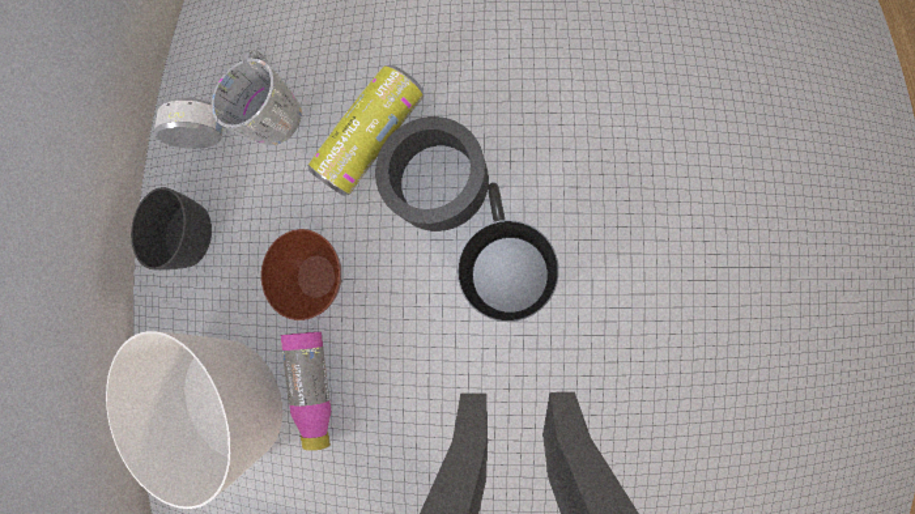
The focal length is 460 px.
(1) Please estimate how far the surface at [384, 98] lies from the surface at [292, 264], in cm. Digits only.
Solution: 19
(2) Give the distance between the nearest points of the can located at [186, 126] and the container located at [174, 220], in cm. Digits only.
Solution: 6
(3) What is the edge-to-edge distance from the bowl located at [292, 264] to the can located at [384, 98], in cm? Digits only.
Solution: 4
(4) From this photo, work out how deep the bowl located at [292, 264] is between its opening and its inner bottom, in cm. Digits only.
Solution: 4
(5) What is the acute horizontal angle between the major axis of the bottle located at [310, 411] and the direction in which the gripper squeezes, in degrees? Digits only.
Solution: 84
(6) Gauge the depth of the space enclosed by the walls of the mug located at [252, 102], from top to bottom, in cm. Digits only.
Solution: 8
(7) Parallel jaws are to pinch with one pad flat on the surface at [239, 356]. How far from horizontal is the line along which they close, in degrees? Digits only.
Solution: 8
